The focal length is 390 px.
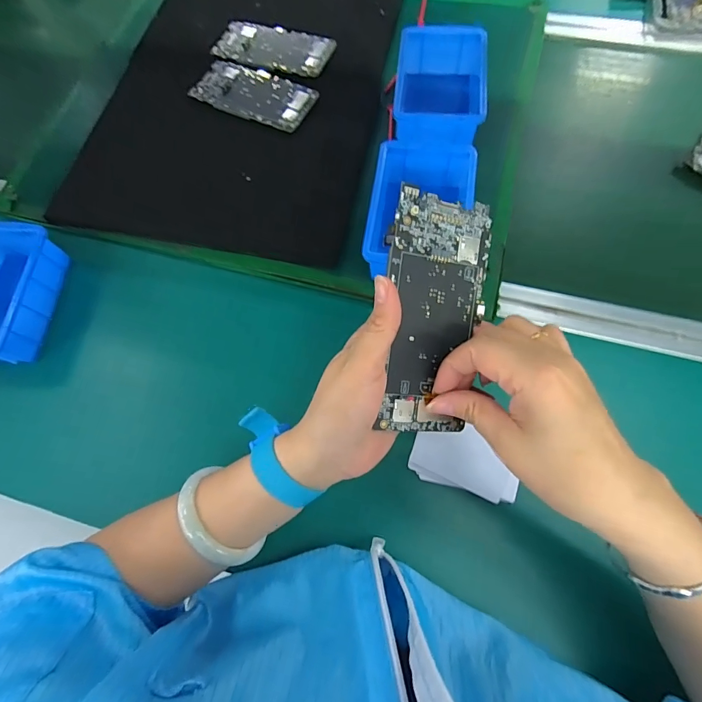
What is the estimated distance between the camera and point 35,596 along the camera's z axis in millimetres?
255

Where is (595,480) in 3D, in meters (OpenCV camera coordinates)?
(0.121, 0.064, 0.196)

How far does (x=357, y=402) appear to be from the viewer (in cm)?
23.0

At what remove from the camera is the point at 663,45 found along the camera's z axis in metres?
0.540

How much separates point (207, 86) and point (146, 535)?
1.722ft

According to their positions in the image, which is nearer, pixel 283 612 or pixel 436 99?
pixel 283 612

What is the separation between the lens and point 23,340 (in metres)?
0.414

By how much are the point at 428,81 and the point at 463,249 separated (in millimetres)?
378

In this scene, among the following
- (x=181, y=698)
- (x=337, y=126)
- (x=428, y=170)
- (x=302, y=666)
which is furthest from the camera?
(x=337, y=126)

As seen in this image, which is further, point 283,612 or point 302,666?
point 283,612

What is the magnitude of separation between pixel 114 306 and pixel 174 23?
409 millimetres

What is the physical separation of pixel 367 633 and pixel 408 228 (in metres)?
0.246

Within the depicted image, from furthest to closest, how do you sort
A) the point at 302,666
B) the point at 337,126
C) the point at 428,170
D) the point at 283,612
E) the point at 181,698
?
the point at 337,126 > the point at 428,170 > the point at 283,612 > the point at 302,666 > the point at 181,698

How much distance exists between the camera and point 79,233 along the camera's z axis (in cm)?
44.6

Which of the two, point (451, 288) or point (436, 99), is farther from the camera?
point (436, 99)

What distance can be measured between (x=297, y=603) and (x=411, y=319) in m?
0.219

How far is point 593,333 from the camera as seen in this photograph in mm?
433

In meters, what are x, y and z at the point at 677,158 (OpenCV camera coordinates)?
(0.392, -0.231, 0.474)

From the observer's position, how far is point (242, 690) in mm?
214

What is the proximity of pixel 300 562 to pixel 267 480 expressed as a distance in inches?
3.71

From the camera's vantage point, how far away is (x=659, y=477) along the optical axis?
218mm

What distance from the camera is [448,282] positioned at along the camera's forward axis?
0.263m

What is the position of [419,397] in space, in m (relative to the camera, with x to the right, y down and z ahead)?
(0.045, 0.031, 0.264)
